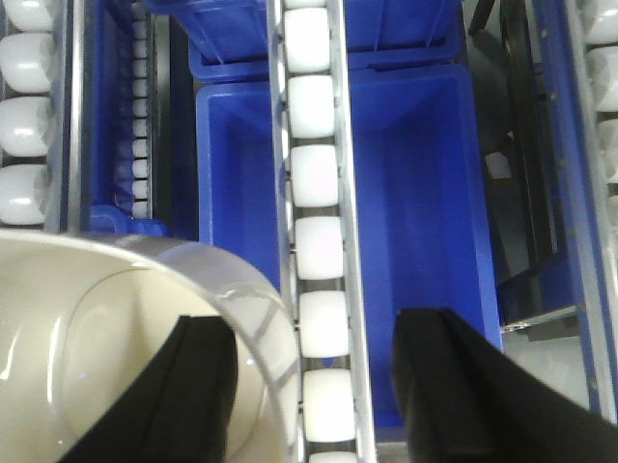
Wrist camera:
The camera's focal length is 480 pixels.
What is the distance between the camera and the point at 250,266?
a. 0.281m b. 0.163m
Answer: b
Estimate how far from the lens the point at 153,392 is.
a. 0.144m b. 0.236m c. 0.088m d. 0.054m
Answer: c
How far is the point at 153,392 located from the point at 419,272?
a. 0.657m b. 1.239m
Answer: a
